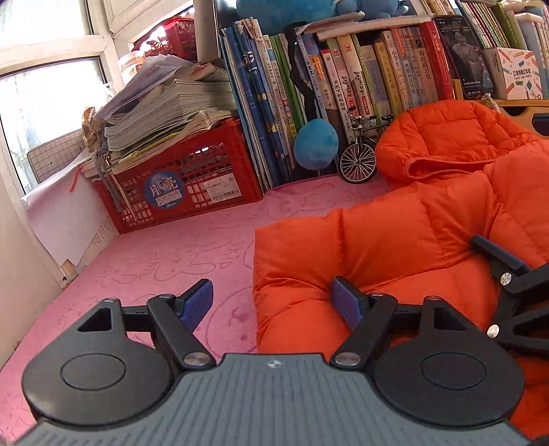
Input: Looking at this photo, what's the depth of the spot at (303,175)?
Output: 40.3 centimetres
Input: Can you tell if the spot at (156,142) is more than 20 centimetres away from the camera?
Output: yes
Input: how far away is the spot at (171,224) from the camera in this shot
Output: 44.9 centimetres
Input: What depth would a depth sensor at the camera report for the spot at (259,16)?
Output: 31.2 centimetres
